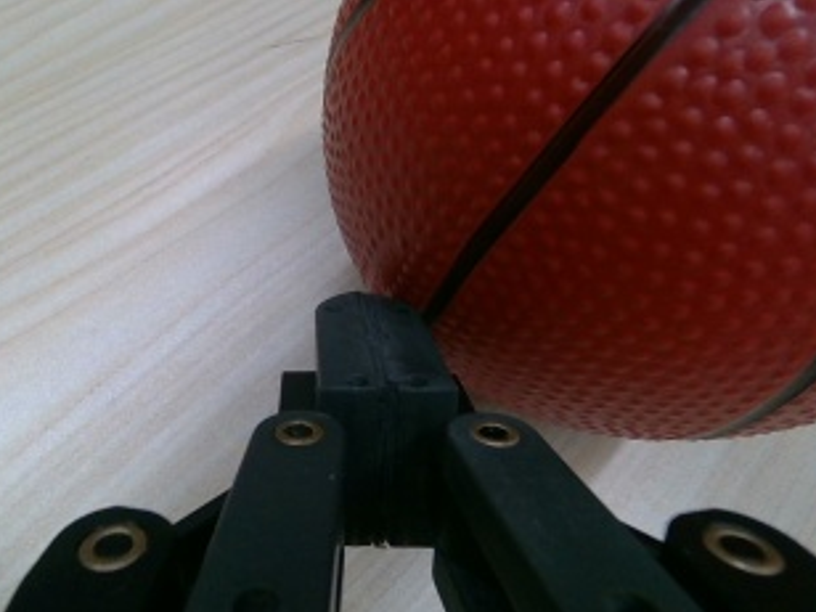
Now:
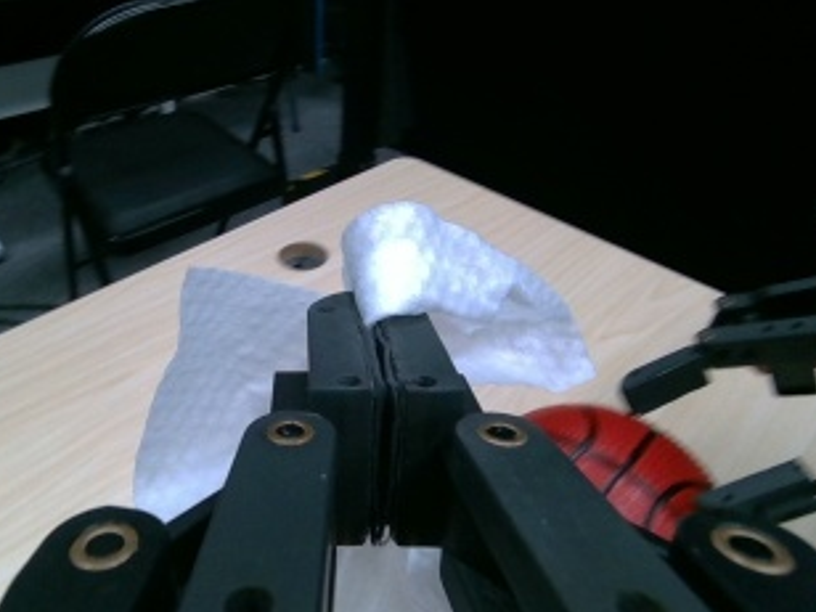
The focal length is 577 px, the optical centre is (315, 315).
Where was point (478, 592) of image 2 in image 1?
on the gripper
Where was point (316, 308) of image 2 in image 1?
moved
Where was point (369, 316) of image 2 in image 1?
moved
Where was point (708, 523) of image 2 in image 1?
on the gripper
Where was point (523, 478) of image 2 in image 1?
on the gripper
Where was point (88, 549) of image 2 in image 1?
on the gripper
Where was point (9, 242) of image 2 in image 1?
out of view
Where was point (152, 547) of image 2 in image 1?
on the gripper
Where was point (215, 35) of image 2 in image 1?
out of view
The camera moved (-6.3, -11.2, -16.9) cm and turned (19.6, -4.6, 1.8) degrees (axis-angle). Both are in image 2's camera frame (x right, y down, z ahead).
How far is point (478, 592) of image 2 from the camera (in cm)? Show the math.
In image 1: it moves with the camera, so can't triangulate
Depth ≈ 7.1 cm
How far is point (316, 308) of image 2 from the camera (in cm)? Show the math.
In image 1: it moved, so can't triangulate
Depth ≈ 10.9 cm
